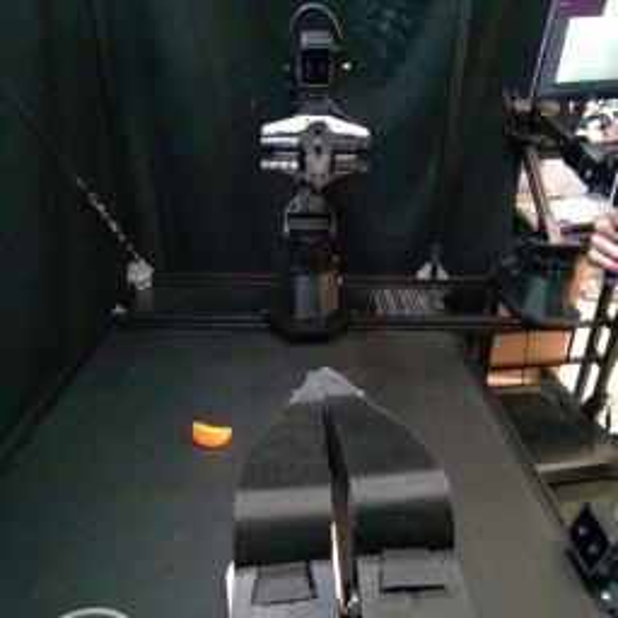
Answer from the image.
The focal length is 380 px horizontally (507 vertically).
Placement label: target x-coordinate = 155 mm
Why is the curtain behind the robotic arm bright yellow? The curtain is dark, not yellow.
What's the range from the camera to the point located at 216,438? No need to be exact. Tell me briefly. It's 63 cm away.
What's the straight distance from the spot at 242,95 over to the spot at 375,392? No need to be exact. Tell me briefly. ~68 cm
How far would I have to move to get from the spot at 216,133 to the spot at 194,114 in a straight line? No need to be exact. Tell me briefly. Looks like 7 cm.
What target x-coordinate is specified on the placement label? The specified target x-coordinate is 155 mm.
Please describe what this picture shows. The picture shows a dark work surface with a small orange object on it, a black gripper in the foreground, and a robotic arm mounted at the far edge before a dark curtain.
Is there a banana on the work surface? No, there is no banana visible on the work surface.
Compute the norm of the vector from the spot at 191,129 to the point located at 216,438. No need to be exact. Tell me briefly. Approximately 68 cm.
